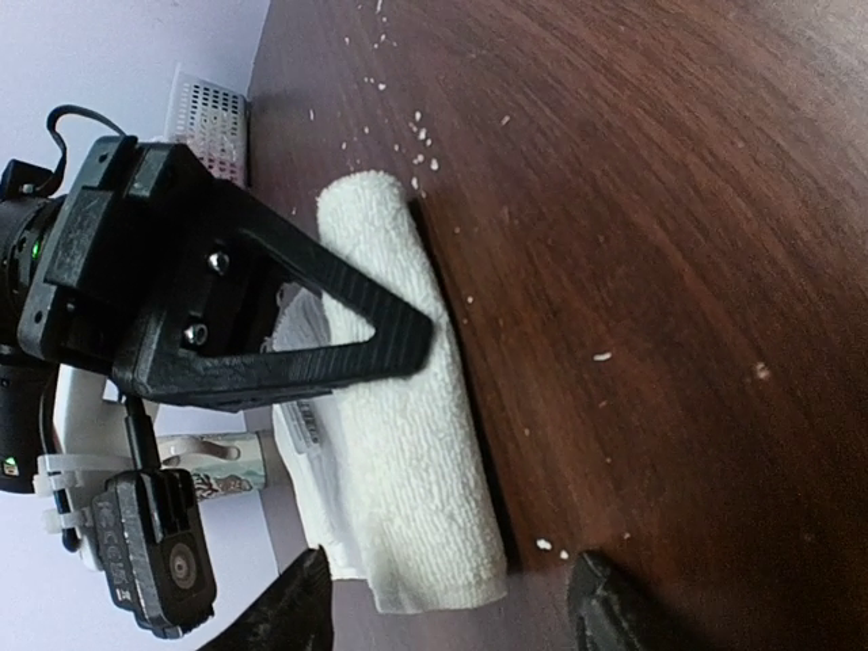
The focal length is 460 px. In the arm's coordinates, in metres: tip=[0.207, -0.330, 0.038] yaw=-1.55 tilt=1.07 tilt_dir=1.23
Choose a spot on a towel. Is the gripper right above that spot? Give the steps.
Towel: pixel (408, 495)
Spot straight below the gripper: (542, 543)
Offset right in the image ≈ -0.024 m
Offset up in the image ≈ 0.010 m
Image right, in the arm's axes = (cos(yaw), sin(yaw)) = (cos(-1.55), sin(-1.55)) = (0.021, -1.000)
Image up, in the arm's axes = (-sin(yaw), cos(yaw)) = (1.000, 0.021)
Move = offset right * image right + offset up * image up = -0.024 * (0.021, -1.000) + 0.010 * (1.000, 0.021) = (0.009, 0.024) m
New position = tip + move = (0.207, -0.330) + (0.009, 0.024) = (0.216, -0.306) m
Distance to move = sqrt(0.009^2 + 0.024^2) = 0.026 m
Lined up (within 0.02 m)? 0.026 >= 0.02, so no
